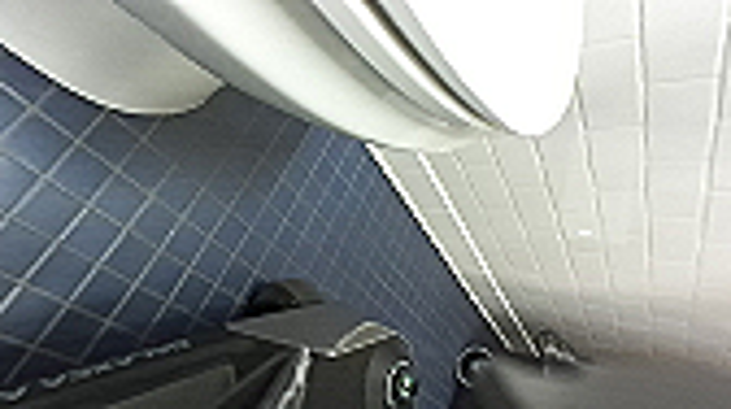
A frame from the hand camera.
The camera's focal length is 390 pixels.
- Which is further off, point 437,32 or point 724,280?
- It would be point 724,280.
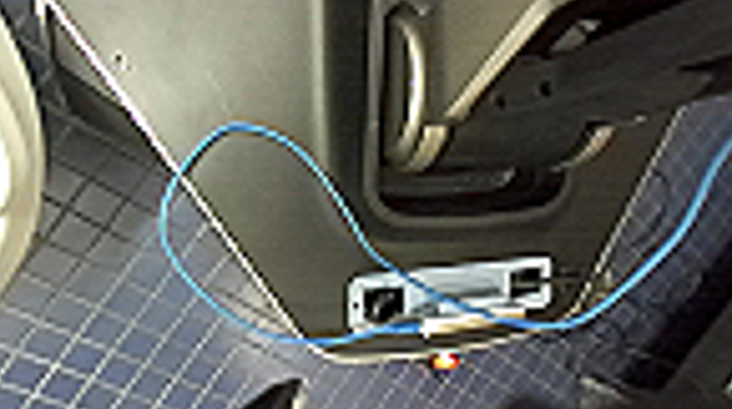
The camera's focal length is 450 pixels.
- Which is further off, point 330,320 or point 37,340?
- It would be point 37,340.
